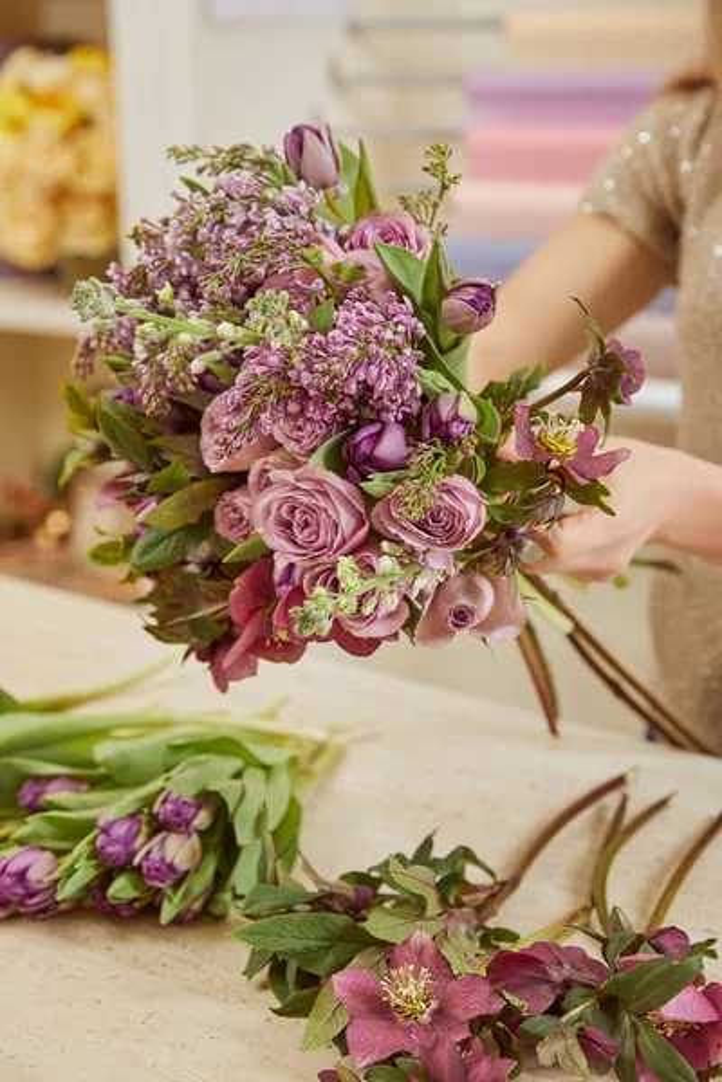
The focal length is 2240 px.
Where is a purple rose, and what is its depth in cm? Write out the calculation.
Pixel: (311, 514)
Opposite edges: (255, 509), (367, 522)
Apparent size = sqrt((367 - 255)^2 + (522 - 509)^2) = 113 px
Physical size: about 5.5 cm
Depth = focal length * physical size / apparent size = 2240 * 5.5 / 113 = 109.0 cm
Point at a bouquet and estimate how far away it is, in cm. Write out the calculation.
Pixel: (323, 422)
Opposite edges: (150, 222), (697, 747)
Apparent size = sqrt((697 - 150)^2 + (747 - 222)^2) = 758 px
Physical size: about 38.4 cm
Depth = focal length * physical size / apparent size = 2240 * 38.4 / 758 = 113.5 cm
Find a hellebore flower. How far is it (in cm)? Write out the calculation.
Pixel: (410, 1001)
Opposite edges: (351, 1016), (488, 981)
Apparent size = sqrt((488 - 351)^2 + (1016 - 981)^2) = 141 px
Physical size: about 6.9 cm
Depth = focal length * physical size / apparent size = 2240 * 6.9 / 141 = 109.6 cm
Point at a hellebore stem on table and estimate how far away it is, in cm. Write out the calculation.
Pixel: (612, 855)
Opposite edges: (594, 907), (668, 794)
Apparent size = sqrt((668 - 594)^2 + (907 - 794)^2) = 135 px
Physical size: about 8.1 cm
Depth = focal length * physical size / apparent size = 2240 * 8.1 / 135 = 134.4 cm
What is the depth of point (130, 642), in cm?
172.0
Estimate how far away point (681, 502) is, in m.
1.336
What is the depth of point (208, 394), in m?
1.168
